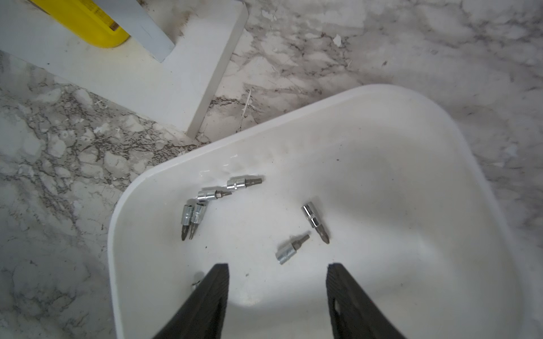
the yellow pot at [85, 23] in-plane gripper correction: Left: 0.185 m, up: 0.123 m
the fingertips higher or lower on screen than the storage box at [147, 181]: Lower
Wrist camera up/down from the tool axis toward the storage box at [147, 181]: Up
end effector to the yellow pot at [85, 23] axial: 0.161 m
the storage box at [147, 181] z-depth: 0.143 m
